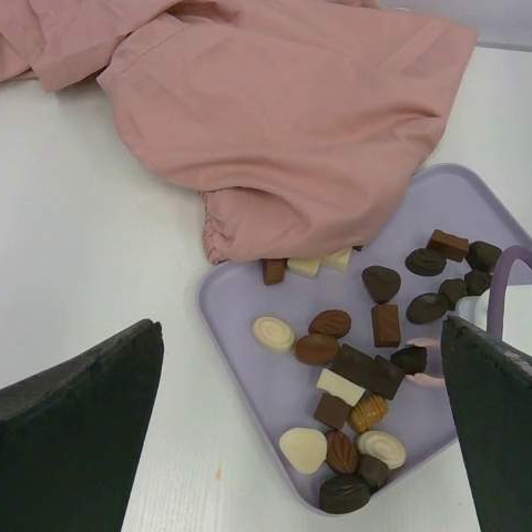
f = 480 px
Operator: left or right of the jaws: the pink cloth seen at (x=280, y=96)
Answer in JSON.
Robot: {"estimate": "left"}
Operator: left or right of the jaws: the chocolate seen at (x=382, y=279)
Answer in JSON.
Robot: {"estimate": "right"}
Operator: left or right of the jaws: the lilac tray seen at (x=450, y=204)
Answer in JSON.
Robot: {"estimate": "right"}
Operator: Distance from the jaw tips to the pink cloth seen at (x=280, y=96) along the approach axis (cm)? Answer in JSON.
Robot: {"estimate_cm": 34}
